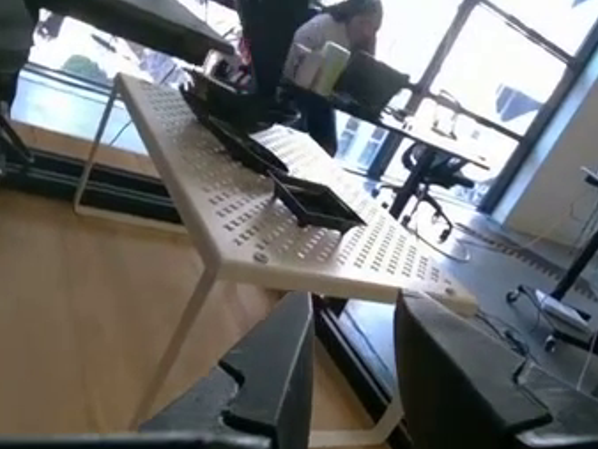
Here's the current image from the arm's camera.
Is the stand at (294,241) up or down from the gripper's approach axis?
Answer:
down
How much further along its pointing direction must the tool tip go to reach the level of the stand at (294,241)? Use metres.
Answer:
about 0.254 m
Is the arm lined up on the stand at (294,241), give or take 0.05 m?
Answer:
nope
